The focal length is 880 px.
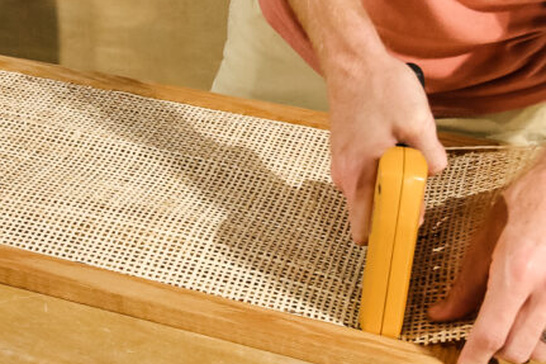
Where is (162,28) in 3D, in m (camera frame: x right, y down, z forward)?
(-0.32, -0.45, 2.57)

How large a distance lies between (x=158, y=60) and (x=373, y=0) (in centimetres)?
155

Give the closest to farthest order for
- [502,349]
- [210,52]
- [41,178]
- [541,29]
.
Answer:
[502,349] → [41,178] → [541,29] → [210,52]

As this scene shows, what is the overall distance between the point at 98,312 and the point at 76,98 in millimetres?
379

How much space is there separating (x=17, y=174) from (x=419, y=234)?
422 mm

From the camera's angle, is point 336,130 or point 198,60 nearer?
point 336,130

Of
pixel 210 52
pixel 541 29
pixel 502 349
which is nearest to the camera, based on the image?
pixel 502 349

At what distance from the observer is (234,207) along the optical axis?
91cm

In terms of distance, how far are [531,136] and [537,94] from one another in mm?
63

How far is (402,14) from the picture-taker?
114cm

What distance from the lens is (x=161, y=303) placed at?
0.77 m

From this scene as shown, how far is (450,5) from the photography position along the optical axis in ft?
3.69

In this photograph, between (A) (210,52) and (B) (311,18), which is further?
(A) (210,52)

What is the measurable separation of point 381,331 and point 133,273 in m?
0.23

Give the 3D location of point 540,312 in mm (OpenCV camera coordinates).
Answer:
(210, 102, 728)

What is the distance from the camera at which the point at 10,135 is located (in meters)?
0.99

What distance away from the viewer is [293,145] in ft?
3.39

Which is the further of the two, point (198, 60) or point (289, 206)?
point (198, 60)

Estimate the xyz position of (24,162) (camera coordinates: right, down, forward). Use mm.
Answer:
(-270, -21, 946)

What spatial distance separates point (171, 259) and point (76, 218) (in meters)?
0.11

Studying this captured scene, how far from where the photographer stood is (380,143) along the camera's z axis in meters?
0.81

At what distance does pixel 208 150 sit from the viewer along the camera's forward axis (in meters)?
1.01

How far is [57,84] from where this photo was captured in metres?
1.11
